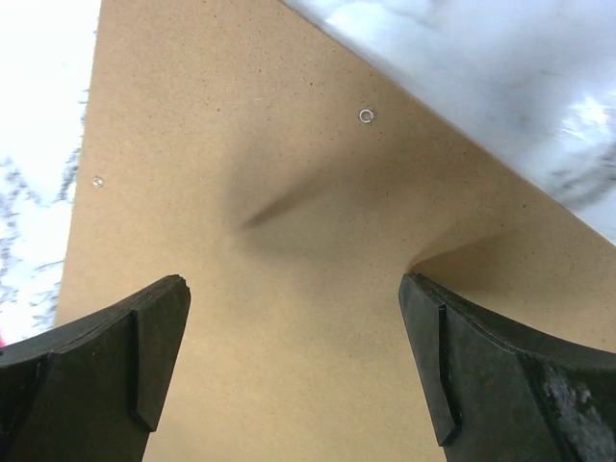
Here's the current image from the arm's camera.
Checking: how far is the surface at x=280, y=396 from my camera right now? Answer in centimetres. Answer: approx. 21.4 cm
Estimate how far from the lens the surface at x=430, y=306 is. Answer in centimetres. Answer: approx. 11.6 cm
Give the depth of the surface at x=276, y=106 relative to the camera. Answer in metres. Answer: approx. 0.132 m
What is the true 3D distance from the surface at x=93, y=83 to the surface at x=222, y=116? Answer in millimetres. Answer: approx. 61 mm
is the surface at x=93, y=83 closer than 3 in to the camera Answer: no
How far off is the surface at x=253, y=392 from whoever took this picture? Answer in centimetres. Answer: approx. 22.3 cm
